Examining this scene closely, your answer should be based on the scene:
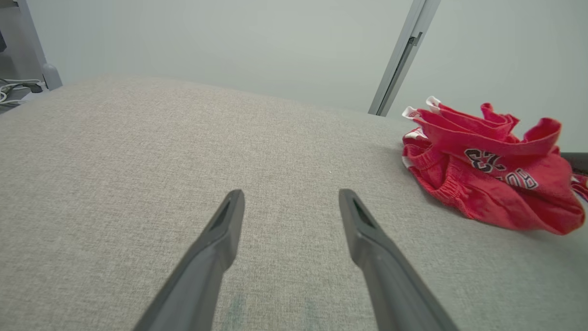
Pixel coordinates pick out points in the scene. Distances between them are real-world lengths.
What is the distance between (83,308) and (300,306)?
0.423 ft

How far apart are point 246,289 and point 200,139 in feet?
0.585

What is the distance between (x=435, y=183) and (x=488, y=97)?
71.7 centimetres

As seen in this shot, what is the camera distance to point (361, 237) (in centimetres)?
7.6

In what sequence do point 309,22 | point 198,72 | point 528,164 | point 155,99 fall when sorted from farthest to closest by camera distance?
point 198,72, point 309,22, point 155,99, point 528,164

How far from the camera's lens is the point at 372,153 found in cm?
31.5

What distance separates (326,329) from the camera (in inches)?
5.67

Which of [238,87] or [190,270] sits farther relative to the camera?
[238,87]

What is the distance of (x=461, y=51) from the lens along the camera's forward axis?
2.233ft

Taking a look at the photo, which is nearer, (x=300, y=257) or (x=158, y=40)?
(x=300, y=257)

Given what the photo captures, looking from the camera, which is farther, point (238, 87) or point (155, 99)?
point (238, 87)

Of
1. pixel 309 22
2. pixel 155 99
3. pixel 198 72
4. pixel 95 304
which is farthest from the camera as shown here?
pixel 198 72

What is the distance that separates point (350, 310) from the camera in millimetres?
155

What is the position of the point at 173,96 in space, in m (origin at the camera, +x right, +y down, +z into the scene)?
(-0.179, -0.102, 0.357)

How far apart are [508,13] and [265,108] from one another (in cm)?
73.3

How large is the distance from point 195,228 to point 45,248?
0.311 ft

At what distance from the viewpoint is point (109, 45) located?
0.670 meters

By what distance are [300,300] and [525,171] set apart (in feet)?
0.819

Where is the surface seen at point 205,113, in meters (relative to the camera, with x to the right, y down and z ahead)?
(-0.120, -0.070, 0.327)

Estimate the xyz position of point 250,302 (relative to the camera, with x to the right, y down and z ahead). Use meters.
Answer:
(-0.028, 0.088, 0.147)

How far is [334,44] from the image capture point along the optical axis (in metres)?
0.675

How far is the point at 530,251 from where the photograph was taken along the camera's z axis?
22.5 centimetres

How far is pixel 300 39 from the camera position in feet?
2.187
